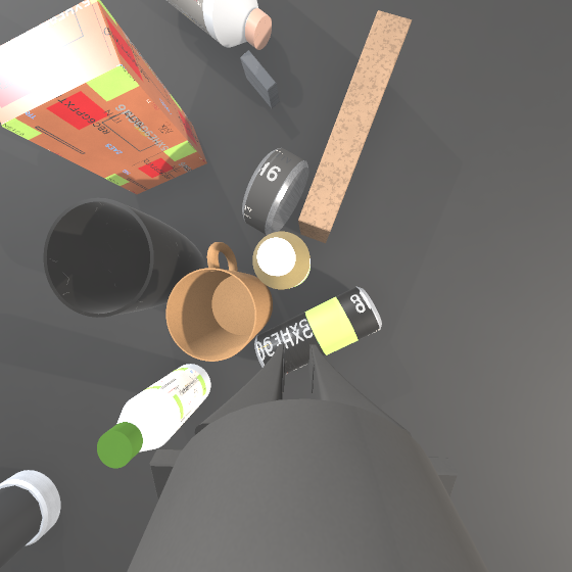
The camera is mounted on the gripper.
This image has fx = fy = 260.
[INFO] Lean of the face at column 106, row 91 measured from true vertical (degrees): 0°
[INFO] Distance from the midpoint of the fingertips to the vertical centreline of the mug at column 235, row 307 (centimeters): 8cm
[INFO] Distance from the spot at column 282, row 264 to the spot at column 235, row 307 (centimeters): 14cm
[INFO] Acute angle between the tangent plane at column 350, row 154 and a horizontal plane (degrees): 0°
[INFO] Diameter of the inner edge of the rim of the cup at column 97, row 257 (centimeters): 9cm
